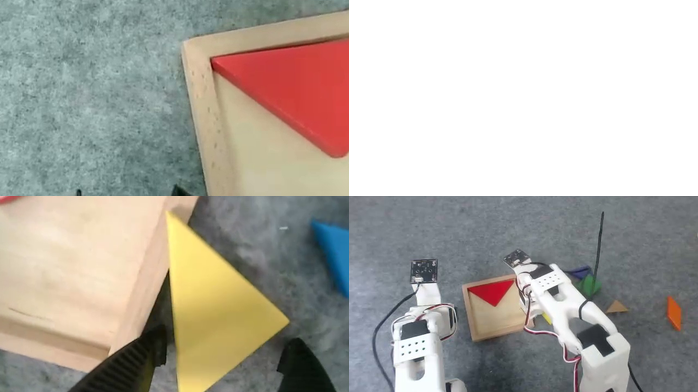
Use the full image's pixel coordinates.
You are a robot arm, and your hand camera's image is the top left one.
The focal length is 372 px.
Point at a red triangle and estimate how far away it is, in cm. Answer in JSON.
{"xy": [313, 87], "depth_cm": 16.0}
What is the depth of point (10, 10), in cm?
17.9
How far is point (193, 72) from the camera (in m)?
0.168
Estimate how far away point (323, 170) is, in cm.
16.4
